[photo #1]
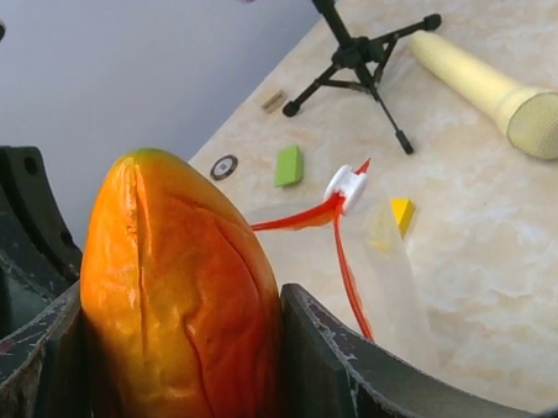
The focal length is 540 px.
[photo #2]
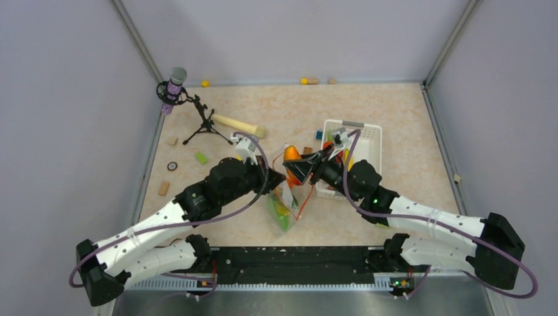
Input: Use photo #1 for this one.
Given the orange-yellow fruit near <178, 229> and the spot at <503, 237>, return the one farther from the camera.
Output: spot at <503, 237>
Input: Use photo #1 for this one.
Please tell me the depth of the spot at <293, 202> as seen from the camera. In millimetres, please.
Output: 564
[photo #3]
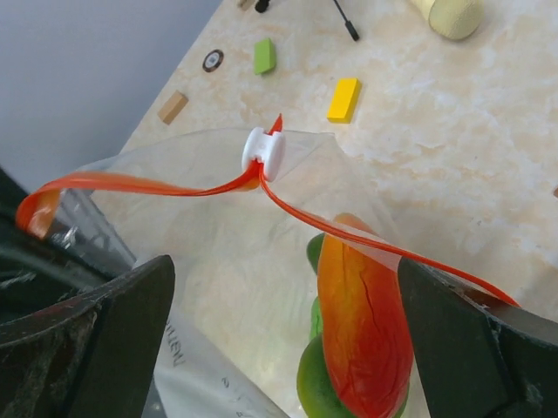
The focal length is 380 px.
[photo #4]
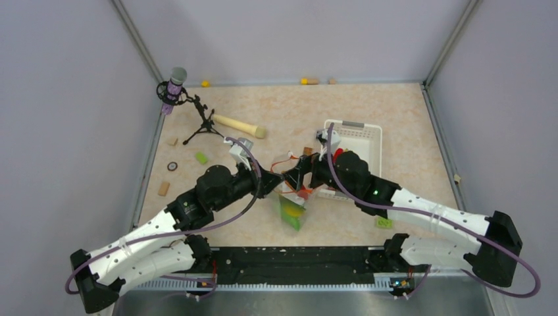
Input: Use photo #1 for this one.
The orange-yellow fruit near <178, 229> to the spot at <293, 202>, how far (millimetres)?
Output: 456
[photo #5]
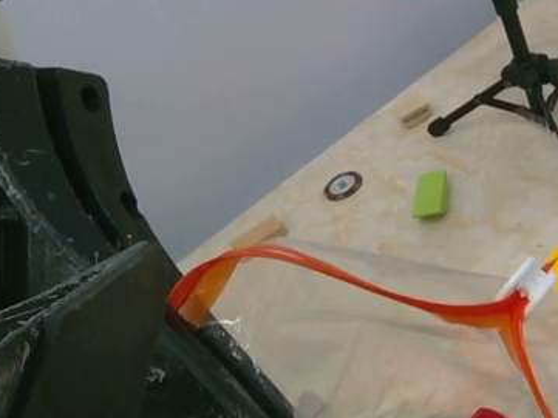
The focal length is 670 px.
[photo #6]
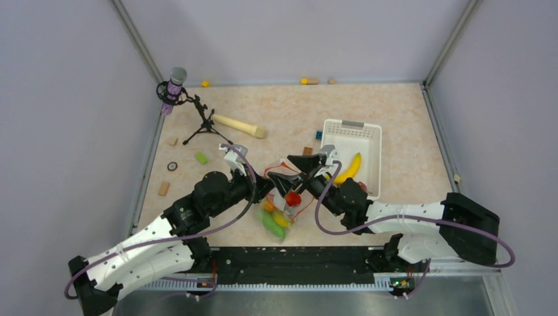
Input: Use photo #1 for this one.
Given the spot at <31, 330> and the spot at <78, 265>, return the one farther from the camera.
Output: spot at <78, 265>
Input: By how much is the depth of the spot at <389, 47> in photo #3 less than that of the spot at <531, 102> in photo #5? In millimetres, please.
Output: 132
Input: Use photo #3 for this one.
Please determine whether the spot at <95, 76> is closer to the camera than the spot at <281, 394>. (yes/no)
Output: no
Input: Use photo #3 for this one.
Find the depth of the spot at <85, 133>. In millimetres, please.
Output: 658
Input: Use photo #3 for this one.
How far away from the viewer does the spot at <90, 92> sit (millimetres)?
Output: 632
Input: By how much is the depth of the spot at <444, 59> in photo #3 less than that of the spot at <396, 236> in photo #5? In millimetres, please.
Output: 179
